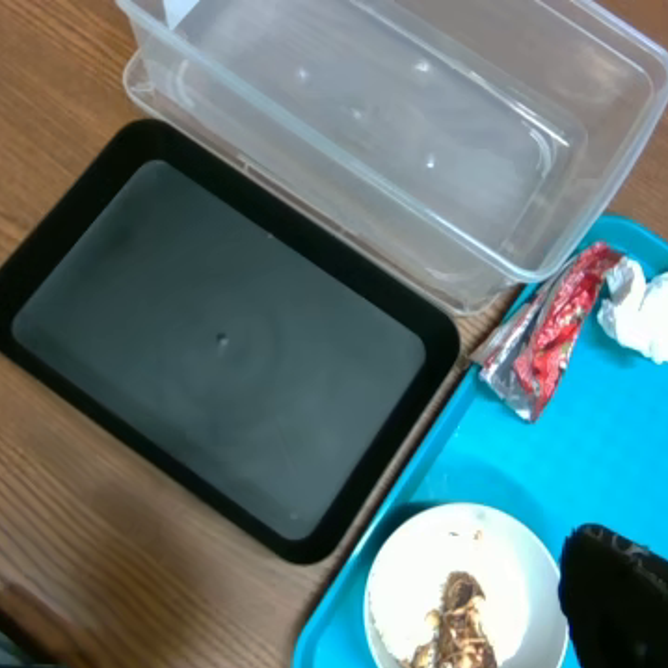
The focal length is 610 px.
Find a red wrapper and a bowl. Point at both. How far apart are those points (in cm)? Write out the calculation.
Red wrapper: pixel (521, 356), depth ≈ 40.2 cm
Bowl: pixel (458, 538), depth ≈ 38.4 cm
Gap in the image plane ≈ 12.5 cm
Depth gap = 40.2 - 38.4 = 1.8 cm
Distance = √(gap in the image plane² + depth gap²) = √(12.5² + 1.8²) = 12.6 cm
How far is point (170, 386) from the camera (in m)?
0.41
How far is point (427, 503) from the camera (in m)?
0.40
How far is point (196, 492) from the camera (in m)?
0.39
